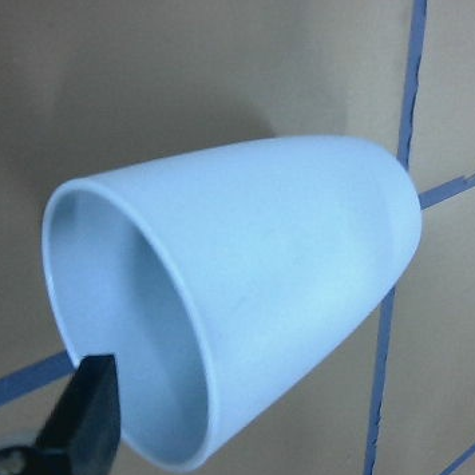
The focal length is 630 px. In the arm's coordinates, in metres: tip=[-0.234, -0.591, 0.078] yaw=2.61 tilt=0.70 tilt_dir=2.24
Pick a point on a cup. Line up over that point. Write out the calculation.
Cup: at (220, 266)
Going straight down, the gripper lands at: (294, 354)
Offset right in the image ≈ -0.017 m
Offset up in the image ≈ 0.029 m
Image right, in the arm's axes = (cos(yaw), sin(yaw)) = (cos(2.61), sin(2.61)) = (-0.862, 0.507)
Image up, in the arm's axes = (-sin(yaw), cos(yaw)) = (-0.507, -0.862)
Move = offset right · image right + offset up · image up = -0.017 · (-0.862, 0.507) + 0.029 · (-0.507, -0.862) = (0.000, -0.034) m
Target = tip + move = (-0.234, -0.591) + (0.000, -0.034) = (-0.234, -0.625) m
Distance to move = √(0.000² + (-0.034)²) = 0.034 m
Already lined up (within 0.02 m)? 0.034 ≥ 0.02, so no
